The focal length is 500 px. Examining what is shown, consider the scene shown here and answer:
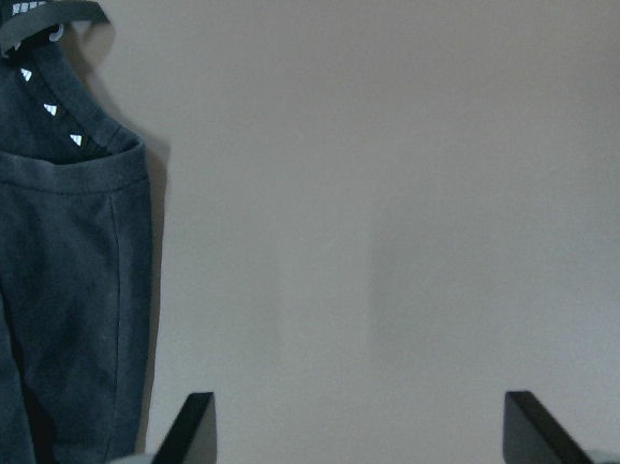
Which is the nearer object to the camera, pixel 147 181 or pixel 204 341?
pixel 204 341

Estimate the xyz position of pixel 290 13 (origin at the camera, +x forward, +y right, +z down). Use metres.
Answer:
(0.278, -0.011, -0.124)

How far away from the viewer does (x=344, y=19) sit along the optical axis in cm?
27.6

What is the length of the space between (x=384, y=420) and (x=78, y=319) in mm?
164

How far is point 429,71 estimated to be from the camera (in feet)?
0.875

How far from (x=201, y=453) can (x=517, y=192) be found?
0.650 feet

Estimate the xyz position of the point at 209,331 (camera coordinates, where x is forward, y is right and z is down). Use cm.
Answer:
(24.3, -4.9, 4.8)

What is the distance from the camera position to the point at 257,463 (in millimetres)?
230

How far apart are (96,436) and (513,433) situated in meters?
0.206

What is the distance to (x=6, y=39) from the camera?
10.77 inches

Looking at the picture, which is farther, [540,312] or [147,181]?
[147,181]

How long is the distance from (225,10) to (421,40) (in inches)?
4.39

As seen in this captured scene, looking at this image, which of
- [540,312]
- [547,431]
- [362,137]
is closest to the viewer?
[547,431]

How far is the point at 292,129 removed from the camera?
0.864 ft

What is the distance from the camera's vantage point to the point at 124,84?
0.274 m

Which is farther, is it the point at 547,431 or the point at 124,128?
the point at 124,128

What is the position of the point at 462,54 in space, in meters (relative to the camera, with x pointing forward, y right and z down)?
(0.268, 0.084, -0.098)

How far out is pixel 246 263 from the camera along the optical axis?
9.76 inches

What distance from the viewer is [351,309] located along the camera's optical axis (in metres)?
0.242

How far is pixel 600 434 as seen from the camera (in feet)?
0.746

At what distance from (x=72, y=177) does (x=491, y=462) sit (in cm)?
25.1

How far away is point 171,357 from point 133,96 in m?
0.141

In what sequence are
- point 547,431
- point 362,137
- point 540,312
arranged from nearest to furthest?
point 547,431 < point 540,312 < point 362,137
